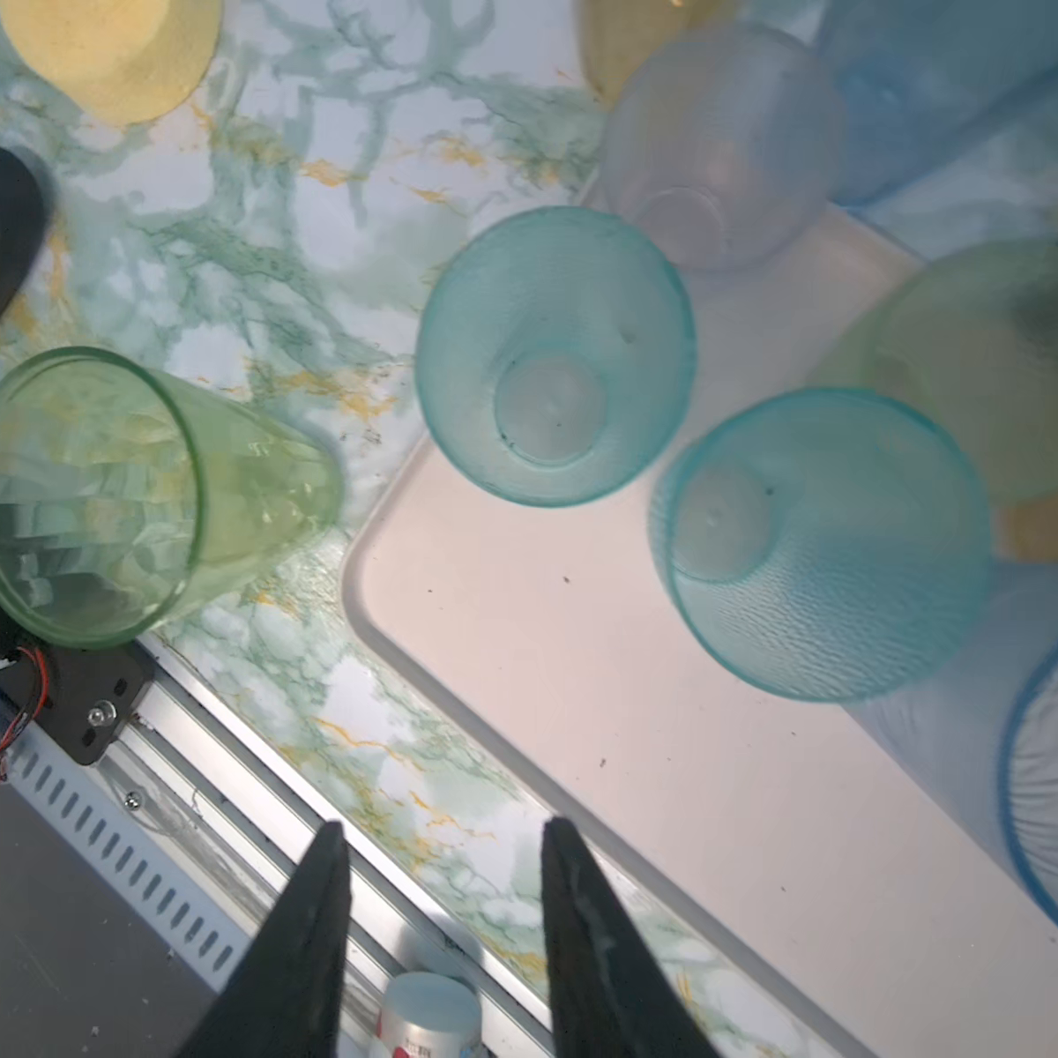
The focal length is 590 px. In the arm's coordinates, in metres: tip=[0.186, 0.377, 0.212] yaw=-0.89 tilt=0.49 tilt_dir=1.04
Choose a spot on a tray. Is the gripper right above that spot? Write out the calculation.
Tray: pixel (733, 791)
Going straight down, the gripper lands at: (512, 618)
Error right in the picture ≈ 0.101 m
Error up in the picture ≈ -0.073 m
Picture right, in the arm's axes = (cos(yaw), sin(yaw)) = (cos(-0.89), sin(-0.89)) = (0.629, -0.777)
Picture up, in the arm's axes = (-sin(yaw), cos(yaw)) = (0.777, 0.629)
Move = error right × picture right + error up × picture up = 0.101 × (0.629, -0.777) + (-0.073) × (0.777, 0.629) = (0.007, -0.124) m
New position = tip + move = (0.186, 0.377) + (0.007, -0.124) = (0.193, 0.253) m
Distance to move = √(0.007² + (-0.124)²) = 0.124 m
Lined up (within 0.02 m)? 0.124 ≥ 0.02, so no
